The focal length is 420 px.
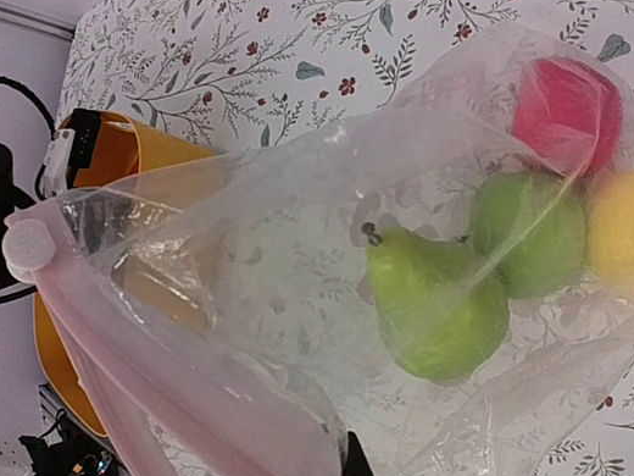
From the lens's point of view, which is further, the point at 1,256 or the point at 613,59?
the point at 1,256

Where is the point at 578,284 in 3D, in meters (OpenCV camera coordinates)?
(0.162, 0.029, 0.222)

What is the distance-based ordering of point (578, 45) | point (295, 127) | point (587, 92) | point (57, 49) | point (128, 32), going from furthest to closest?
point (57, 49) → point (128, 32) → point (295, 127) → point (578, 45) → point (587, 92)

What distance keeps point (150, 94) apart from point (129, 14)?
184 mm

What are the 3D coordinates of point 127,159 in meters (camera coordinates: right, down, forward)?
(-0.234, -0.096, 0.472)

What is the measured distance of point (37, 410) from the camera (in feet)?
2.291

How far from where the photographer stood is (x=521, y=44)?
25.8cm

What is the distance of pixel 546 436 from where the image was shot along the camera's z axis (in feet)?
0.787

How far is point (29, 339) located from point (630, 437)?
942mm

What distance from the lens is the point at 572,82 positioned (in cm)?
22.2

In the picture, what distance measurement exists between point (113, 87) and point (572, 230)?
59.3 centimetres

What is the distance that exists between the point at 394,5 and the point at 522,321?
270 millimetres

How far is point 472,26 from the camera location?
0.914 feet

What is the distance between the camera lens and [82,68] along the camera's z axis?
0.604 meters

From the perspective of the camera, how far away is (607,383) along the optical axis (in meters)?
0.224

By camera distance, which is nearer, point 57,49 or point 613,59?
point 613,59

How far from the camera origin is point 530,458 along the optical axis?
24.4 cm

